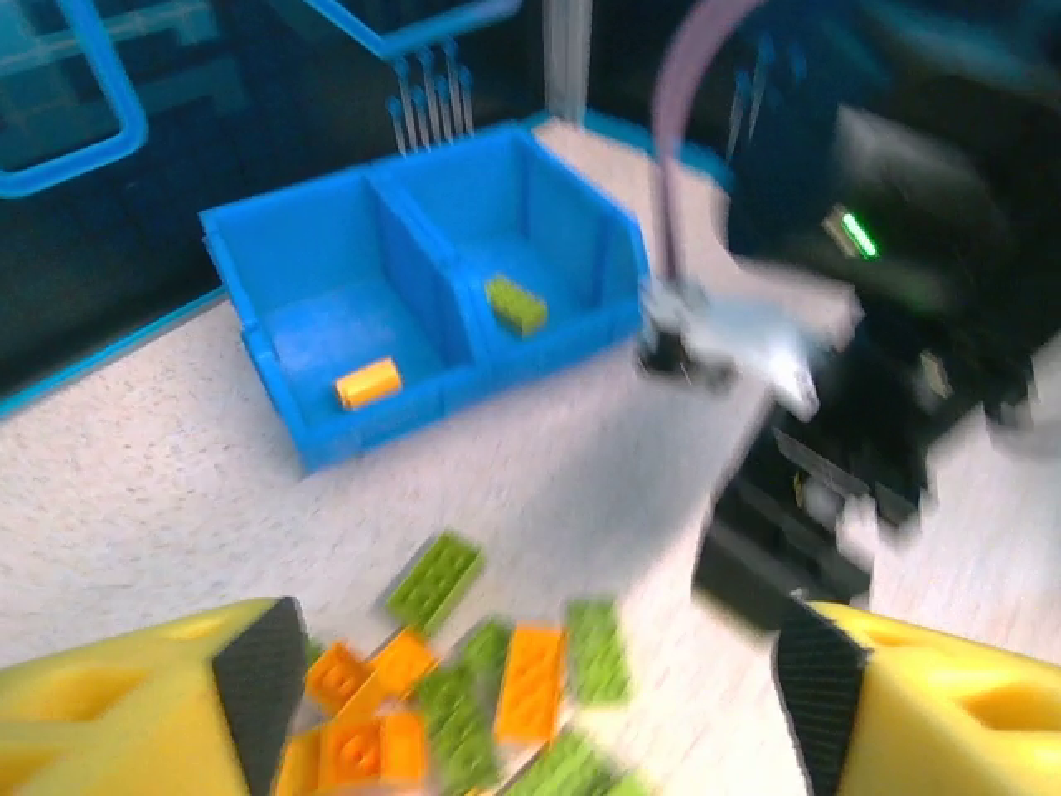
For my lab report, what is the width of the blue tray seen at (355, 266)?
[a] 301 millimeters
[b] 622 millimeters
[a] 301 millimeters

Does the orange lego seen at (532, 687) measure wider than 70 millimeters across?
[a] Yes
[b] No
[b] No

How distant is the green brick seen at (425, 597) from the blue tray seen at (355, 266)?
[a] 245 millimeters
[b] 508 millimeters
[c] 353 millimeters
[c] 353 millimeters

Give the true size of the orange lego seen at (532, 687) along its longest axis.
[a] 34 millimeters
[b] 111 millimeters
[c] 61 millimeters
[c] 61 millimeters

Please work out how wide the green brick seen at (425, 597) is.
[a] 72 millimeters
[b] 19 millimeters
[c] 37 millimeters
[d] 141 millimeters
[c] 37 millimeters

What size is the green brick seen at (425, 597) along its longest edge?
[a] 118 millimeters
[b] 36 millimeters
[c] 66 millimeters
[c] 66 millimeters

